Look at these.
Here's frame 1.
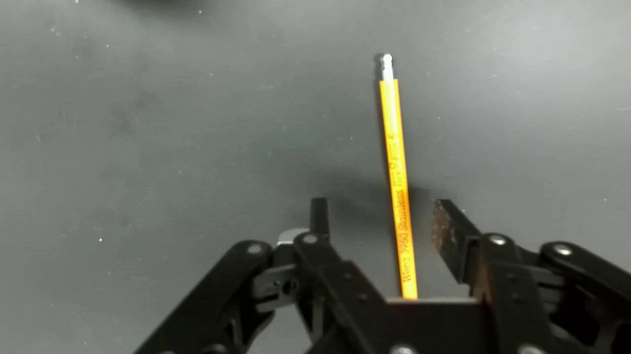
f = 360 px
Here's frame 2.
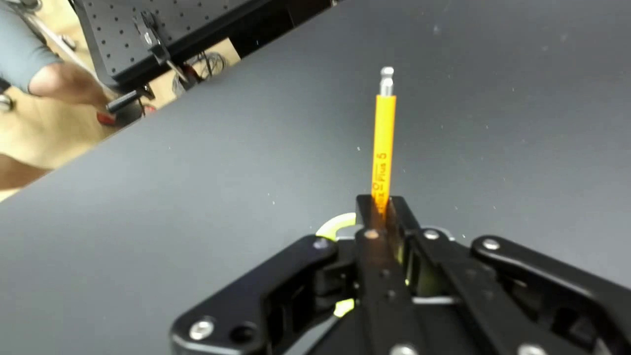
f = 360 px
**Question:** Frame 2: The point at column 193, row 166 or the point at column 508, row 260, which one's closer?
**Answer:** The point at column 508, row 260 is closest.

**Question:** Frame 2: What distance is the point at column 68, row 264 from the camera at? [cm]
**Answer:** It's 45.4 centimetres away.

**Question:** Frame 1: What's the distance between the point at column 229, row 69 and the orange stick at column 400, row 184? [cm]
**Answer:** roughly 9.9 centimetres

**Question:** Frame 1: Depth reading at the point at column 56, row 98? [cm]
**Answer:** Around 18.0 centimetres.

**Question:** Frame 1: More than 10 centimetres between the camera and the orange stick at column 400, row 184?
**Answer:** yes

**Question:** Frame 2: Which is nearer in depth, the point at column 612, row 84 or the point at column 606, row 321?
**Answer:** Pretty sure it's the point at column 606, row 321.

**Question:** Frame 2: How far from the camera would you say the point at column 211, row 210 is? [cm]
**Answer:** 44.3 centimetres, roughly.

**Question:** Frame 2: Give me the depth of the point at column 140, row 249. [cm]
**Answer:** 44.3 centimetres, roughly.

